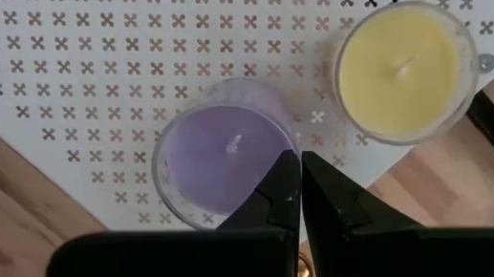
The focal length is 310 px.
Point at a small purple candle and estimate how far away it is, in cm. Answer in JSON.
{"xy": [223, 143], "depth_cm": 10.7}
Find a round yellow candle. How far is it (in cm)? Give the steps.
Position in the image: (398, 75)
Endpoints: (345, 108), (450, 38)
Span in the image = √((450 - 345)² + (108 - 38)²) = 126 px
Real span ≈ 4.4 cm
Depth = focal length × real span / span in the image = 310 × 4.4 / 126 = 10.8 cm
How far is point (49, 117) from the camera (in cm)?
15.0
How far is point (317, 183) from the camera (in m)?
0.08
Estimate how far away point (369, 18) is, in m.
0.11
